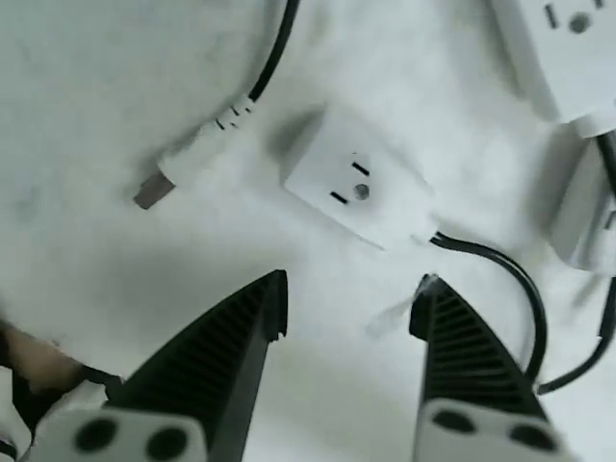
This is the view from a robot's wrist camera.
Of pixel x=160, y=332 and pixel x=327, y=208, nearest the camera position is pixel x=327, y=208.
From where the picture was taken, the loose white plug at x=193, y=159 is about 16.2 centimeters away.
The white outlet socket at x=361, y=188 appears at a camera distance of 14.6 centimeters.
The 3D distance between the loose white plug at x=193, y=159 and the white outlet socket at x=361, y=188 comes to 6.3 centimeters.
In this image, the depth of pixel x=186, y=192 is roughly 17.1 centimeters.
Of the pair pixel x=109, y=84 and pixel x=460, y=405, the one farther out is pixel x=109, y=84.
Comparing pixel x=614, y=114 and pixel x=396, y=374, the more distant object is pixel x=396, y=374.
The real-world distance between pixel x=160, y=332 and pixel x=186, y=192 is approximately 6.8 centimeters.
